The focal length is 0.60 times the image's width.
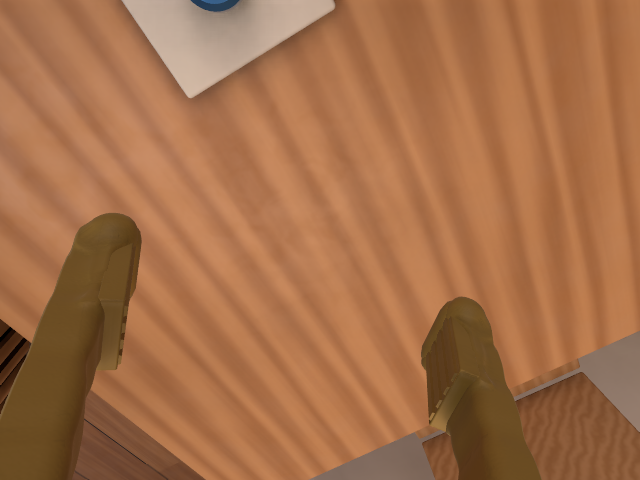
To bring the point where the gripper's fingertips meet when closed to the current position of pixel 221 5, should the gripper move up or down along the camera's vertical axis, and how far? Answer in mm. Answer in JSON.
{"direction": "up", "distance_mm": 166}

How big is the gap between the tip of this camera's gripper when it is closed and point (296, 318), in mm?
295

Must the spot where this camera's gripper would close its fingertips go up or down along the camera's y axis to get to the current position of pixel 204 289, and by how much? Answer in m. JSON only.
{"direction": "down", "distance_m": 0.032}

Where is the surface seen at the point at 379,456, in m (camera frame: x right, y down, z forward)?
(0.223, 0.811, 1.455)

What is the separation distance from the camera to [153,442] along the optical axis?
5.089ft

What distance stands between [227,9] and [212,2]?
0.010 m

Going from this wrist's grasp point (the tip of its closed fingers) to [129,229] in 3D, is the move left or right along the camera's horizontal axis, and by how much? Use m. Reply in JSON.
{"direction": "left", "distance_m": 0.046}

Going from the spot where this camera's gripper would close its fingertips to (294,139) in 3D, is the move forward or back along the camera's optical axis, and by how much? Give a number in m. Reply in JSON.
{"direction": "forward", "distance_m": 0.198}

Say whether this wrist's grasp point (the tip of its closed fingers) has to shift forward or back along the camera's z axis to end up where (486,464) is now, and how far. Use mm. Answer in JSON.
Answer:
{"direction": "back", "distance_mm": 52}

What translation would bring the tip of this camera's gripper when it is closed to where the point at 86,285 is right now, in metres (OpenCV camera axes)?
(-0.046, -0.007, -0.043)

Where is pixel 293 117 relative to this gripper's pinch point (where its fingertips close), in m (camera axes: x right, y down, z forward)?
(-0.013, -0.120, 0.190)

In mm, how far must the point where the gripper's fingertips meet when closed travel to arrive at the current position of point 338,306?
292

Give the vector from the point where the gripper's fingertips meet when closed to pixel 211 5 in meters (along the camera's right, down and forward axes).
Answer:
(-0.060, -0.166, 0.110)

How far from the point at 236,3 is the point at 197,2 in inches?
0.95

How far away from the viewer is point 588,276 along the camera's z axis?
44.2 cm

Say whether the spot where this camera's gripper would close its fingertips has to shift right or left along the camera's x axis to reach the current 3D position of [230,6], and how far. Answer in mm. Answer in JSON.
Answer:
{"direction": "left", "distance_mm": 48}

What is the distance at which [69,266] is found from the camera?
9.6 centimetres

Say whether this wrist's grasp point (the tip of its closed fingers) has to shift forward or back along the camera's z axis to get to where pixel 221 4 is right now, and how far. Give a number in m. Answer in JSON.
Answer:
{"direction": "forward", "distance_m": 0.111}

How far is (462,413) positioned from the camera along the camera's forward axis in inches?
4.04
